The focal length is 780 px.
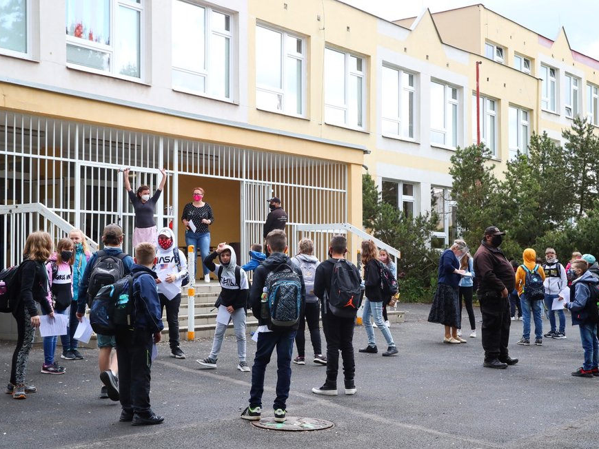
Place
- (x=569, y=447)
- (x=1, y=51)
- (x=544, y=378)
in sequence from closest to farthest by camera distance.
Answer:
1. (x=569, y=447)
2. (x=544, y=378)
3. (x=1, y=51)

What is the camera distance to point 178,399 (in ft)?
26.8

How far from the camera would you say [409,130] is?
25268 mm

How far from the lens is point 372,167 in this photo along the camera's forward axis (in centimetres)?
2329

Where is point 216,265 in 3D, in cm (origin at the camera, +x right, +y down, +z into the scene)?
(-107, 53, 1009)

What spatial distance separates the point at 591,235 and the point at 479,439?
54.8ft

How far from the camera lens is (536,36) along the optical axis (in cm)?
3404

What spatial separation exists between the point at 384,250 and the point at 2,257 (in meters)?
7.18

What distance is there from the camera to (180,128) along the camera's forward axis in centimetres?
1508

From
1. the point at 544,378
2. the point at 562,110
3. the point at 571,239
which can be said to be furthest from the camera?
the point at 562,110

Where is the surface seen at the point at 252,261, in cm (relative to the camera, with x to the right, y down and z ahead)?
(-61, 48, 1017)

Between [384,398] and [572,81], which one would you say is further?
[572,81]

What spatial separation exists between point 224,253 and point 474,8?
78.1 feet

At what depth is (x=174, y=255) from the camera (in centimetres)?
1030

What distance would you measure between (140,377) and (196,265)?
13159mm

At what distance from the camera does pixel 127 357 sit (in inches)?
277

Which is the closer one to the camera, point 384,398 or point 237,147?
point 384,398

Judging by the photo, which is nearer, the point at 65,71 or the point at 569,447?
the point at 569,447

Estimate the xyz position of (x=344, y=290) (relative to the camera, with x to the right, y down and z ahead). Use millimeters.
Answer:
(495, 724, 8516)

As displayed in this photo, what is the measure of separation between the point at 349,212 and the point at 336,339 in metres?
10.4

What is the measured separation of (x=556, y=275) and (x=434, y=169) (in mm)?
11586

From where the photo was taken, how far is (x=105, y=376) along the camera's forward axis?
7.43 metres

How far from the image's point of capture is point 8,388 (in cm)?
810
